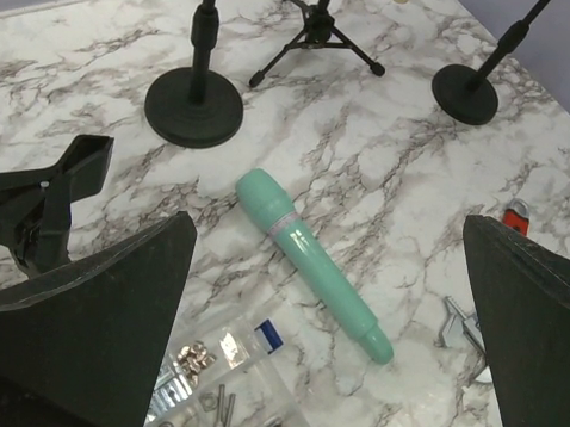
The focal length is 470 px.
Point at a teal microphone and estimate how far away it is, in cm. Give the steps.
Position in the image: (313, 266)
Endpoints: (243, 176), (393, 355)
Apparent size = sqrt((393 - 243)**2 + (355 - 176)**2) = 234 px
Physical size ~ 23.4 cm
Distance from the camera = focal length * physical size / apparent size = 470 * 23.4 / 234 = 47.0 cm
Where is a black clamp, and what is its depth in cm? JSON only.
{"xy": [44, 200], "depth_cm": 23.2}
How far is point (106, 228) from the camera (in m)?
0.448
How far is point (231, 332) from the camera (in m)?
0.437
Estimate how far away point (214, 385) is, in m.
0.407
